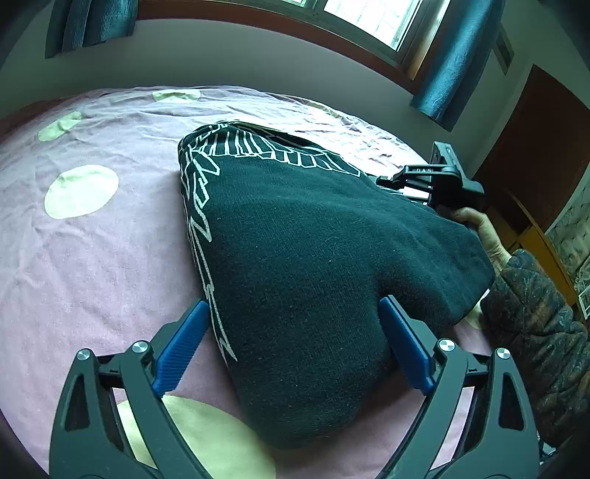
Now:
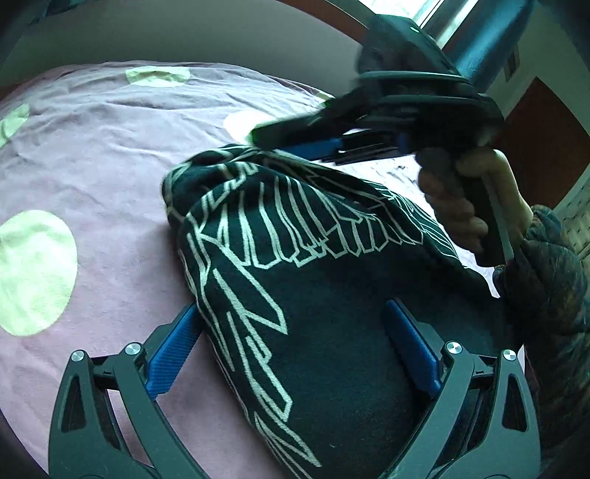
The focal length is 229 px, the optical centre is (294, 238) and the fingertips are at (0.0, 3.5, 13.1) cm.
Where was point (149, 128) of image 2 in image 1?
[170, 126]
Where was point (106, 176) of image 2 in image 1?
[140, 149]
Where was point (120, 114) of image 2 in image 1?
[151, 118]
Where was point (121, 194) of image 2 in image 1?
[149, 158]
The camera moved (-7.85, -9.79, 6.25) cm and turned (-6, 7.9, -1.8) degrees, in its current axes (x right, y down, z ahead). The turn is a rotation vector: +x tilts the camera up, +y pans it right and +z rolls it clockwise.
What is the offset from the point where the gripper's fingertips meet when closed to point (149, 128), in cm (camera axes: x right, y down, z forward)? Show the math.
In image 1: (170, 126)
Lens distortion: too large to triangulate
Estimated depth ≈ 17.9 cm
Right of the camera ≈ -14.7 cm
Down from the camera ≈ -11.2 cm
Offset = (right, down, depth) - fingertips = (-14.7, -11.2, 17.9) - (0.0, 3.5, 13.1) = (-14.7, -14.7, 4.8) cm
Would the fingertips close on that exact spot? no
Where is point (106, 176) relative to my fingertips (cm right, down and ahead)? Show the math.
In image 1: (140, 149)
Lens distortion: too large to triangulate
Estimated depth ≈ 13.4 cm
Right of the camera ≈ -15.3 cm
Down from the camera ≈ -5.0 cm
Offset = (right, down, depth) - fingertips = (-15.3, -5.0, 13.4) - (0.0, 3.5, 13.1) = (-15.3, -8.5, 0.3) cm
Would the fingertips close on that exact spot? no
